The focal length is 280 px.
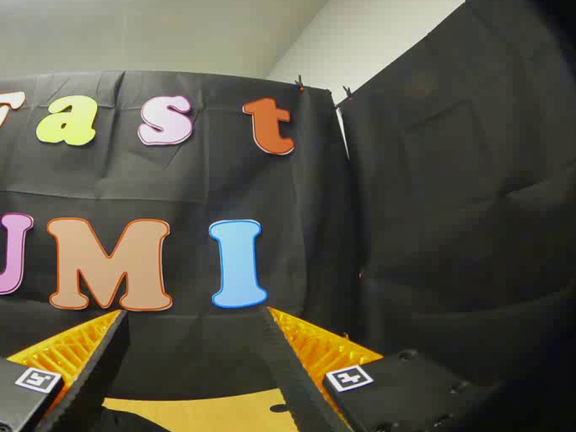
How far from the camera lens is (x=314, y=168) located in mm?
999

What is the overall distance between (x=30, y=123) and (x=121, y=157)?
387mm

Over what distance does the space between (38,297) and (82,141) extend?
57.8 centimetres

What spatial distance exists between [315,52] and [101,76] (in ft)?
5.112

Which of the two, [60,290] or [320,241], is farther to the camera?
[320,241]

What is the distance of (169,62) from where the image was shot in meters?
1.891

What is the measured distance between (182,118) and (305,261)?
67.6cm

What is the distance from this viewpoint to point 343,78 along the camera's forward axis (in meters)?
1.496

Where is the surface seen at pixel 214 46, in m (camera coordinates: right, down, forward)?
(-0.471, -1.599, 1.875)

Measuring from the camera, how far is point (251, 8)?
1.554m

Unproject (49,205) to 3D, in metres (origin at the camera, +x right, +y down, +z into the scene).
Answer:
(-0.662, -0.033, 0.572)

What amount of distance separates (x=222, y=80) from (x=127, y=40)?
136.6 cm

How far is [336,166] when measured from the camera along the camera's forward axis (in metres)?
1.066

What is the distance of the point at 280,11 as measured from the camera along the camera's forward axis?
164.7cm

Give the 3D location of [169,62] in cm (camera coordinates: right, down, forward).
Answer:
(-88.6, -150.9, 187.9)

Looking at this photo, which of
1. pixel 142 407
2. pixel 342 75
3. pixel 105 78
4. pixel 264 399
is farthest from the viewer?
pixel 342 75

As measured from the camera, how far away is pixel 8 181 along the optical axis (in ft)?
1.673

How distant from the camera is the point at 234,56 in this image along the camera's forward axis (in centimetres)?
206.4

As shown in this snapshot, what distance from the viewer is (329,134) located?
1108 millimetres

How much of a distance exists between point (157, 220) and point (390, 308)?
82.9 centimetres

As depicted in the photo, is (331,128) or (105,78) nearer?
(105,78)

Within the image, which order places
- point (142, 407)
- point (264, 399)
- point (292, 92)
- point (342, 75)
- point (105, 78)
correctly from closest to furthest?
point (142, 407)
point (264, 399)
point (105, 78)
point (292, 92)
point (342, 75)

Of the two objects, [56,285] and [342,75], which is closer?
[56,285]
